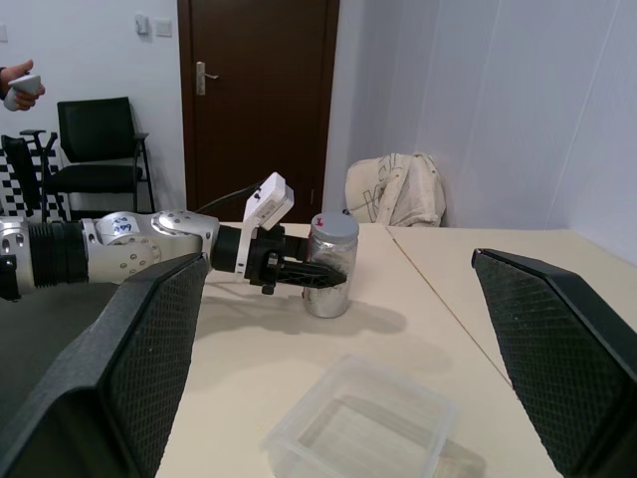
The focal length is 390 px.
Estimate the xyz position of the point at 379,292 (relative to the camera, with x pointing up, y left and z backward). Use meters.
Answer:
(-0.073, -0.088, -0.511)

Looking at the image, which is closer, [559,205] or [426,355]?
[426,355]

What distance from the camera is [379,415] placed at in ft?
1.039

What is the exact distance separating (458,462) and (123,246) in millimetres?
322

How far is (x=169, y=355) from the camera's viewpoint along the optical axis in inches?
3.06

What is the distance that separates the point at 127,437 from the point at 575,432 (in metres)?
0.074

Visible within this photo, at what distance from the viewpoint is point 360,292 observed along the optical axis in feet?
1.661

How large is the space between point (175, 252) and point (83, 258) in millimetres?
77

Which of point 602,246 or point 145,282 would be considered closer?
point 145,282

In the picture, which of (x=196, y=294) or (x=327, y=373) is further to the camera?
(x=327, y=373)

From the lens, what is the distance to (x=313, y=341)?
0.402 metres

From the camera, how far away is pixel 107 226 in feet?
1.160

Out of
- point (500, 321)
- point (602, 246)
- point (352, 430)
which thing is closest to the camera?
point (500, 321)

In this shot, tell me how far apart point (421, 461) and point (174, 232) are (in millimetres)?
285

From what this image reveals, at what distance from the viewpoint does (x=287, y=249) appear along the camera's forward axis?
16.56 inches

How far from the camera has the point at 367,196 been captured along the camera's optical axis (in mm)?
1444

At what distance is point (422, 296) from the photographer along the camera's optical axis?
51.1 centimetres

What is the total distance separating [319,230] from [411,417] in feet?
0.624

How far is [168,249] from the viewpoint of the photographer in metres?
0.372

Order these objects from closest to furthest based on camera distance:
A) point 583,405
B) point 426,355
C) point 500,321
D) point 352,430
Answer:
point 583,405
point 500,321
point 352,430
point 426,355

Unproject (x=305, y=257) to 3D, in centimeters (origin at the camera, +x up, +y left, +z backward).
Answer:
(-2.3, 0.7, -42.9)

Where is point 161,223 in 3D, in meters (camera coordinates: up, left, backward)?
(0.012, 0.144, -0.377)

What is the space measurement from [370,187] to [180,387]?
1.386 meters
